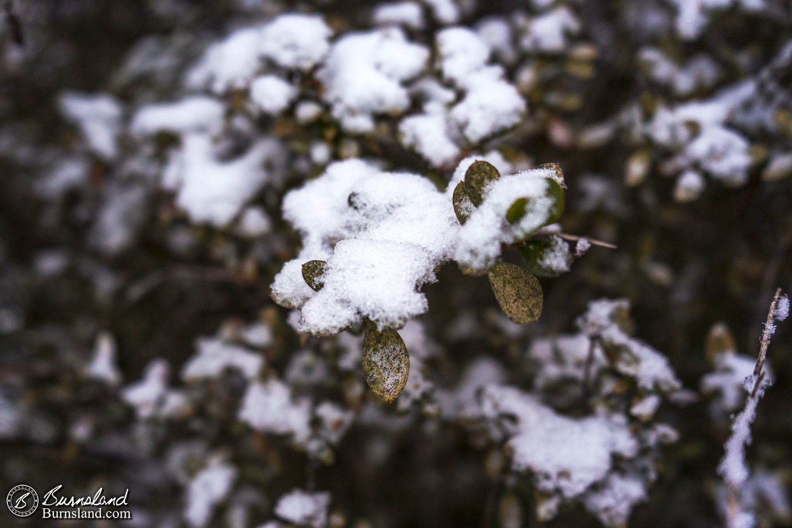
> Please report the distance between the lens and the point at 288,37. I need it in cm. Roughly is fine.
20 centimetres
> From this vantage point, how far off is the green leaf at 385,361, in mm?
145 millimetres
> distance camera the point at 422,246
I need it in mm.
146 millimetres
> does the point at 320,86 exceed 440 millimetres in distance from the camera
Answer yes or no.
No
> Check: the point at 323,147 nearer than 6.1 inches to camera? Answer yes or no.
No
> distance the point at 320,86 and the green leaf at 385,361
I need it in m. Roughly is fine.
0.11 metres
